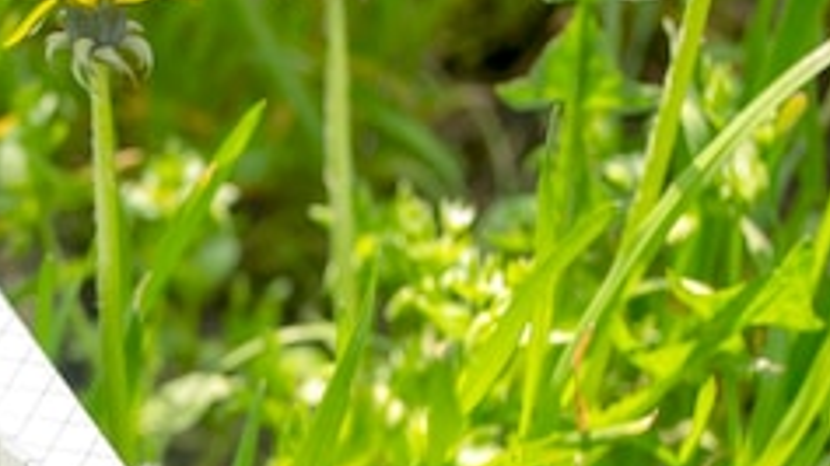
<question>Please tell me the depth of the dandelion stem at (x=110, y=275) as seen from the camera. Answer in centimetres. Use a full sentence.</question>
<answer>The depth of the dandelion stem at (x=110, y=275) is 67.0 cm.</answer>
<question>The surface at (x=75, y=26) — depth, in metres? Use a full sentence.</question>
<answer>Relative to the camera, the surface at (x=75, y=26) sits at a depth of 0.655 m.</answer>
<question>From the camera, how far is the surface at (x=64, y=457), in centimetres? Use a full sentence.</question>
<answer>Measured from the camera, the surface at (x=64, y=457) is 62.7 cm away.</answer>
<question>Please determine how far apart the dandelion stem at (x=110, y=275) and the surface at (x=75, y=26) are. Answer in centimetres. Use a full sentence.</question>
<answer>The dandelion stem at (x=110, y=275) and the surface at (x=75, y=26) sit about 4.6 cm from each other.</answer>
